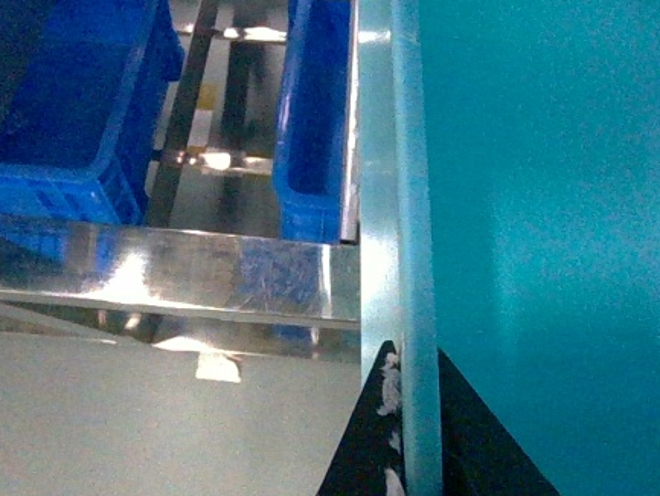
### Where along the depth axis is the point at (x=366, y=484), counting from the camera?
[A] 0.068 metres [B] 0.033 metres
[A]

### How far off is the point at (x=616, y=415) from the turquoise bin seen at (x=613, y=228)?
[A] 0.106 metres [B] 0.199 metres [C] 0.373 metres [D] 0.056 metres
[D]

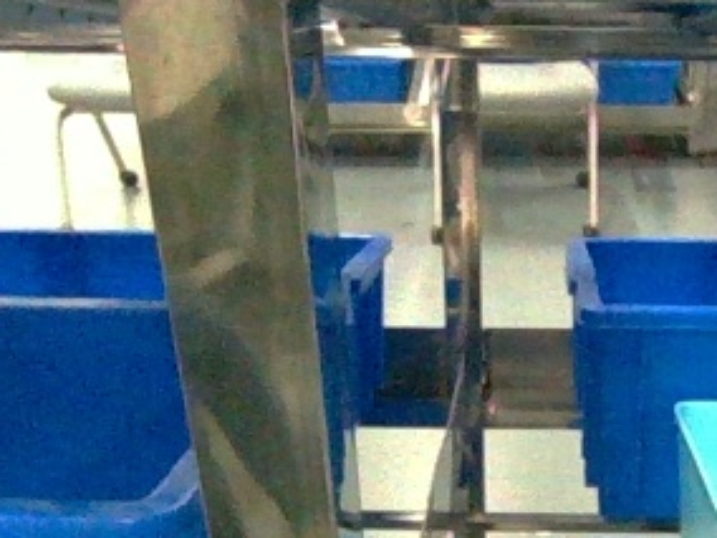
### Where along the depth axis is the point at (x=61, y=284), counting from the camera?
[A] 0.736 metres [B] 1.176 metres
[B]

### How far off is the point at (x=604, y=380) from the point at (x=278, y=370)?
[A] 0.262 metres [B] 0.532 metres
[B]

